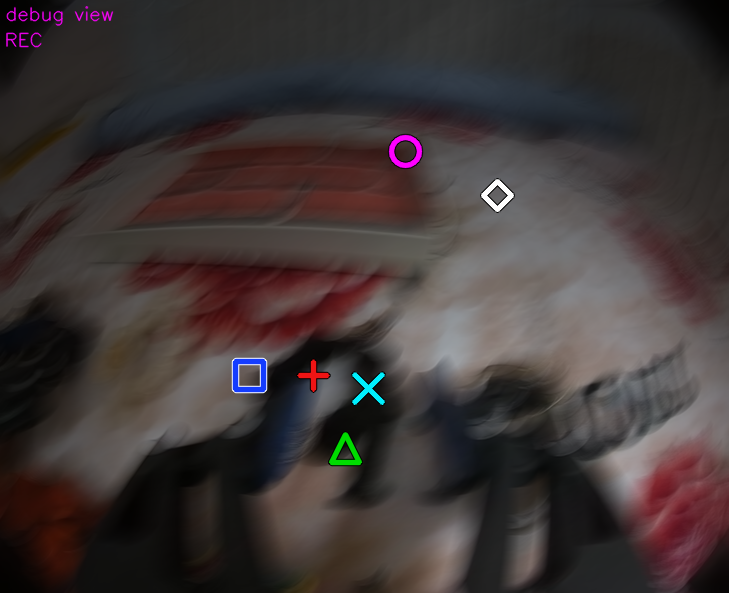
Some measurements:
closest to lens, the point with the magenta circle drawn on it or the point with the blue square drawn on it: The point with the blue square drawn on it.
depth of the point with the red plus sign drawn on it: 5.2 in.
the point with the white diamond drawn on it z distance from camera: 11.0 in.
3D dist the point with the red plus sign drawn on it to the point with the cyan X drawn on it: 1.2 in.
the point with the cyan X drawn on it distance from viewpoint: 4.7 in.
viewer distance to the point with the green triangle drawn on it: 4.2 in.
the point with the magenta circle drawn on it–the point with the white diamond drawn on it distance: 5.4 in.
